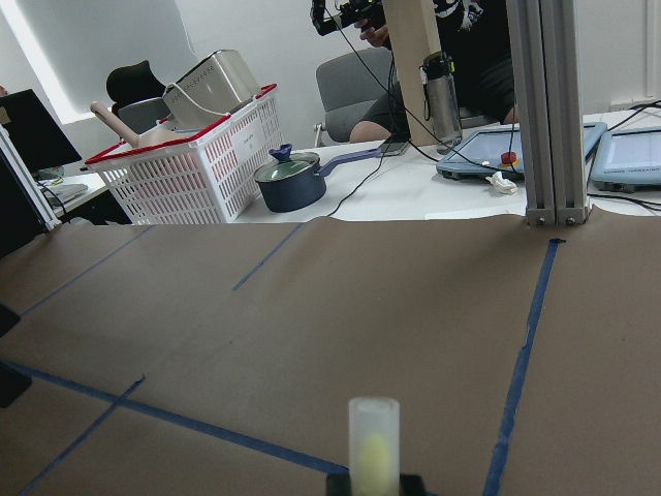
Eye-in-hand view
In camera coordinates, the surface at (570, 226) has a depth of 567 mm.
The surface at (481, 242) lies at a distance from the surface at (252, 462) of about 374 mm.
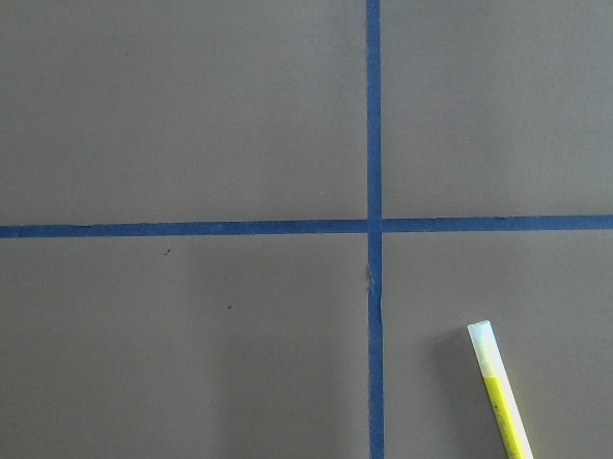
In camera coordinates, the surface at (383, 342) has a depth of 347 mm.
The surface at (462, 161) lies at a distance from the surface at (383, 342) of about 144 mm.
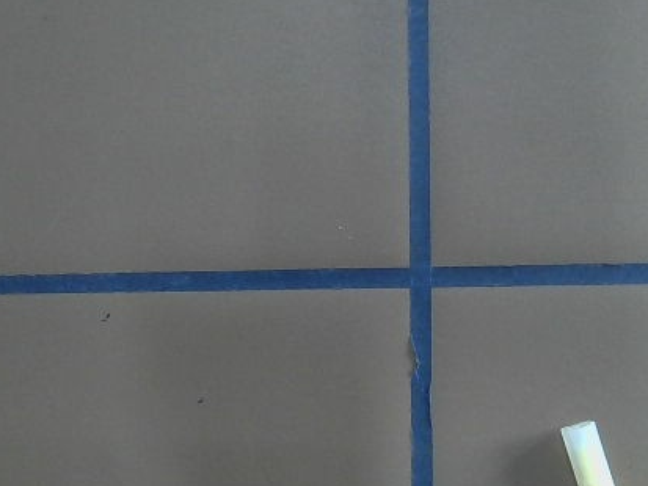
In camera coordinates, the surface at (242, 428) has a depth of 355 mm.
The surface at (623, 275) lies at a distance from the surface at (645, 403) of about 61 mm.
